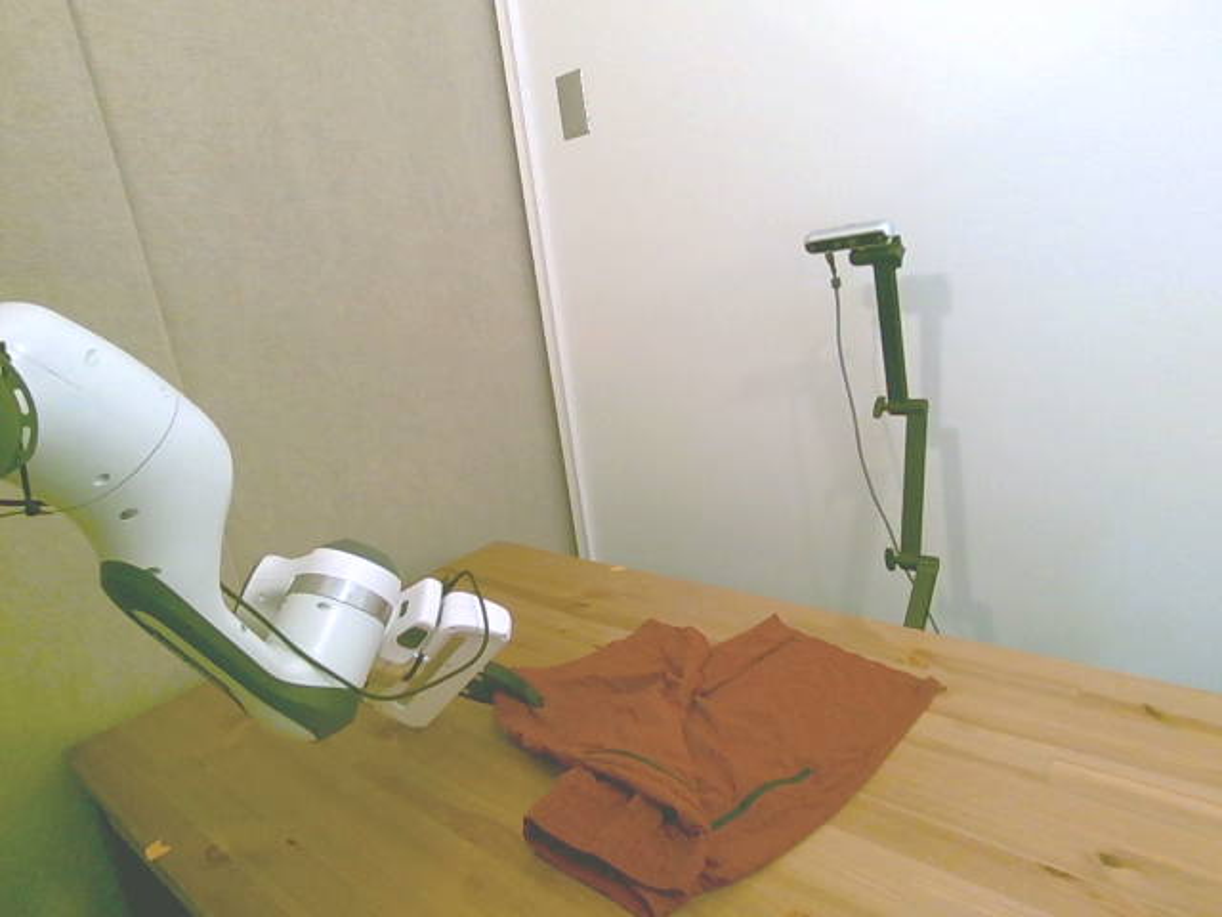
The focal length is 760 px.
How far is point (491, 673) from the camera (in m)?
0.844
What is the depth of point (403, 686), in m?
0.837
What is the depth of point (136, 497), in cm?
50.1
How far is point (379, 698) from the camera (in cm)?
84.3
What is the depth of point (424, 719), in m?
0.869
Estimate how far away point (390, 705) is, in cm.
85.2
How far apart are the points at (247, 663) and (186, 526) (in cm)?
12.7
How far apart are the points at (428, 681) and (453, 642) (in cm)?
6.7
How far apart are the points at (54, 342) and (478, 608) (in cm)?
45.0
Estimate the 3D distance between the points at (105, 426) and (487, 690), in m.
0.507
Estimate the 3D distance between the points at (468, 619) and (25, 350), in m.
0.448
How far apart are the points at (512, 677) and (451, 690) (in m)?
0.070
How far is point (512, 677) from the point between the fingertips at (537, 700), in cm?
4.7
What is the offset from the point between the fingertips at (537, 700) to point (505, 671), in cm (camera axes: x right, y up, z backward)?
-3.5, 4.1, 2.5
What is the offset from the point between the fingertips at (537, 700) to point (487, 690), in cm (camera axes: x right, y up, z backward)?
-5.3, 2.1, 3.2
